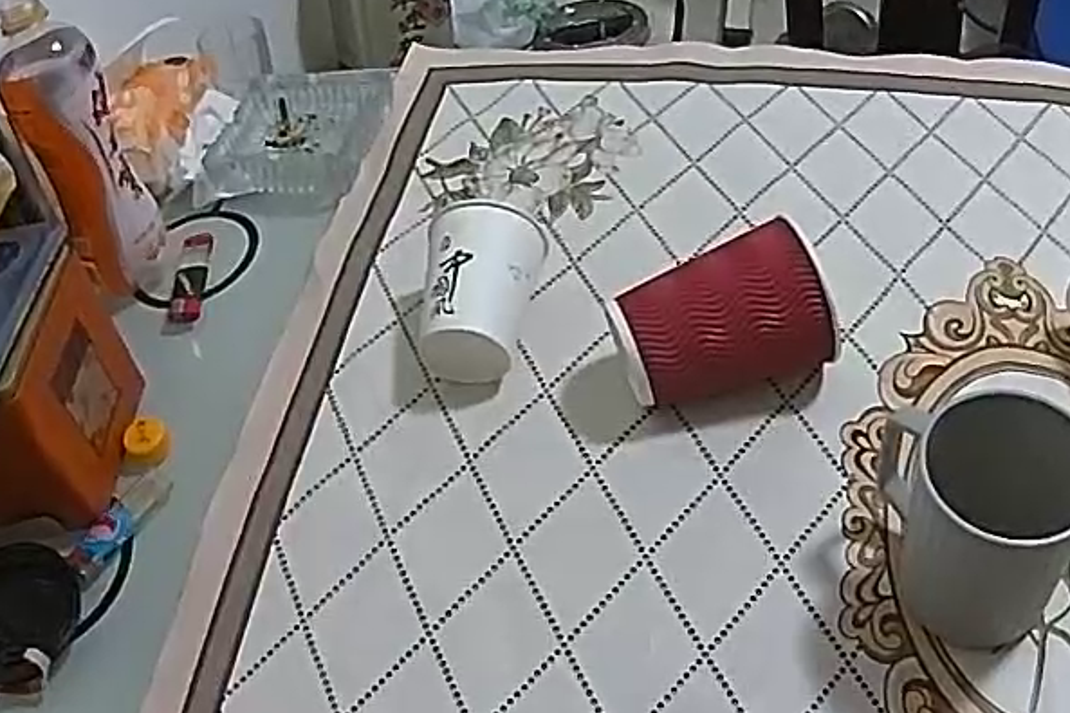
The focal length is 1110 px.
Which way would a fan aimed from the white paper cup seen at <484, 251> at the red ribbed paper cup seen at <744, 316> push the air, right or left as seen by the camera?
Right

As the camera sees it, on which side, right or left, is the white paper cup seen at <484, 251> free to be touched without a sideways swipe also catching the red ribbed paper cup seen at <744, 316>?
Left

